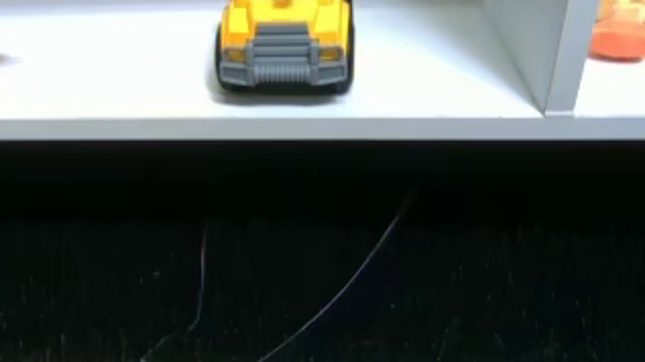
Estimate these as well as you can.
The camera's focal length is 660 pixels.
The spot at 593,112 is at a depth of 29.5 centimetres.
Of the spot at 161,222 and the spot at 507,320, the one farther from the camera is the spot at 161,222.
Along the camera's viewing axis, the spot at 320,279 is 34.1 centimetres out.
